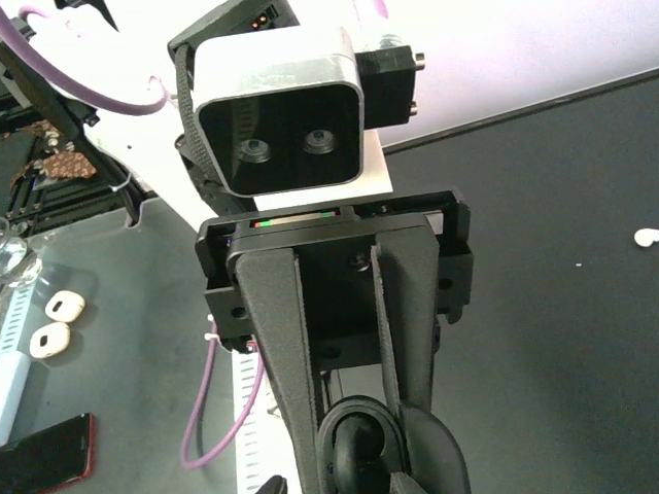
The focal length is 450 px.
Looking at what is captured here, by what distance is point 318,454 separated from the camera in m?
0.098

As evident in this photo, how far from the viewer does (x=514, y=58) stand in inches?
26.47

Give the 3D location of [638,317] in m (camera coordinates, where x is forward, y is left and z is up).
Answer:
(0.479, -0.334, -0.076)

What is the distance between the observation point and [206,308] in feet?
2.004

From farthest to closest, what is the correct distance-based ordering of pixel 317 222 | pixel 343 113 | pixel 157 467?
pixel 157 467 > pixel 317 222 > pixel 343 113

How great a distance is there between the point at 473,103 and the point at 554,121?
0.413 feet

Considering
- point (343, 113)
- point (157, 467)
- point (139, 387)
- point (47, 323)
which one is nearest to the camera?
point (343, 113)

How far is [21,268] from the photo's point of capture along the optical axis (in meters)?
0.711

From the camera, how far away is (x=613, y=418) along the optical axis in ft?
1.408

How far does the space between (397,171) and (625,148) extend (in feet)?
1.034

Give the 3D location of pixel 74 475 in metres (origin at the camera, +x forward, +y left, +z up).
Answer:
(0.501, 0.291, -0.262)

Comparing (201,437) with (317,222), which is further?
(201,437)

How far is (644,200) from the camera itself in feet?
1.843

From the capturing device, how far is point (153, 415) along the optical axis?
21.03 inches

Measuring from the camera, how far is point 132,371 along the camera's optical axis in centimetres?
57.7

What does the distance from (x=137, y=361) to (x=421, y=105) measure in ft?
1.843

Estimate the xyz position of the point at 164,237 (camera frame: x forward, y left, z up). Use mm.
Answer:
(714, 265, 16)

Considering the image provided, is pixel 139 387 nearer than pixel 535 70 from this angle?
Yes

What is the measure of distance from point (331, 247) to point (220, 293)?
0.042 meters

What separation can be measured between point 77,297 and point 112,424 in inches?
8.33

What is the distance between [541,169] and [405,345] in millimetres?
598

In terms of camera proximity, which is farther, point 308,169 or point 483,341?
point 483,341

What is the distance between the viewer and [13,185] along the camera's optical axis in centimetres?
90.4
